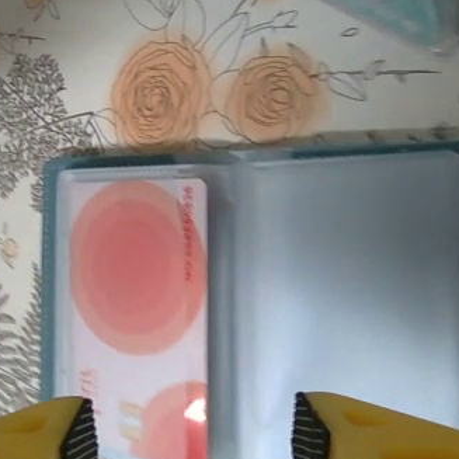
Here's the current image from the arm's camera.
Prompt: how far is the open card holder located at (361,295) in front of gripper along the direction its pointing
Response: 1.7 in.

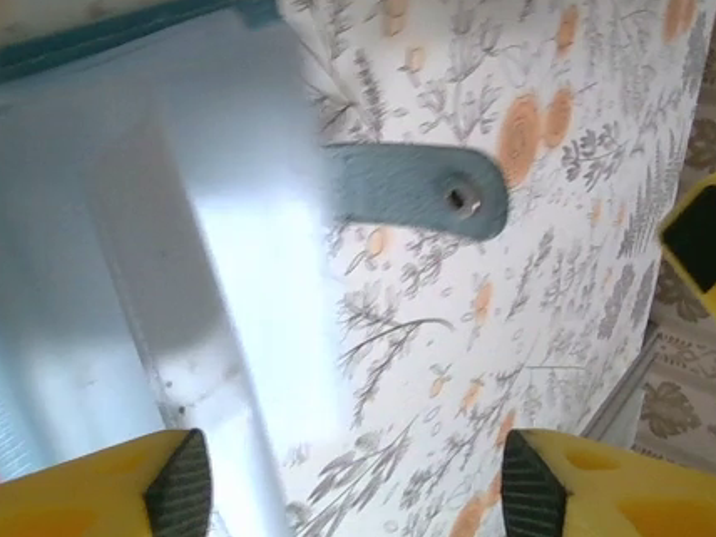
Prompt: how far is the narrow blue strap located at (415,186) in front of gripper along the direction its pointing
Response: 2.7 in.

